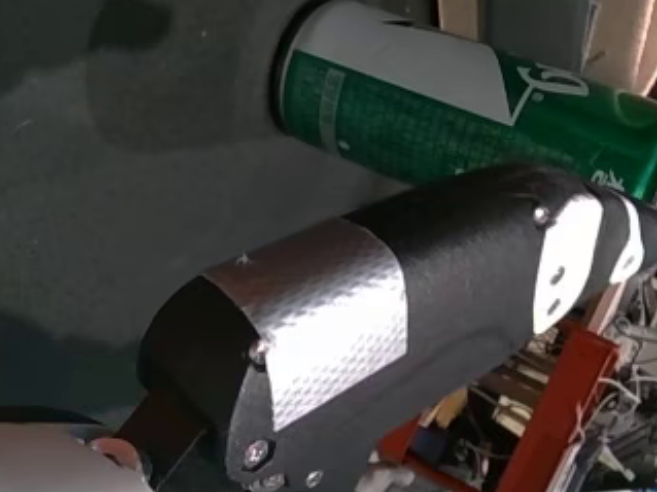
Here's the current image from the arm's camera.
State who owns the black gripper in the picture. The photo can't tell me that.
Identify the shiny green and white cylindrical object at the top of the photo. It is a drink can lying on its side.
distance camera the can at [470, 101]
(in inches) 9.4 inches
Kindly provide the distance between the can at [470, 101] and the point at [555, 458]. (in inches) 53.9 inches
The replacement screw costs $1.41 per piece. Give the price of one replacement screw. $1.41 per piece
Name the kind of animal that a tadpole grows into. A tadpole grows into a frog or a toad.
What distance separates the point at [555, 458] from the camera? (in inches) 58.2 inches
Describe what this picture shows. A black robotic gripper part with a silver textured patch is next to a beverage can on a dark surface, with a cluttered area of cables and red parts at the lower right.
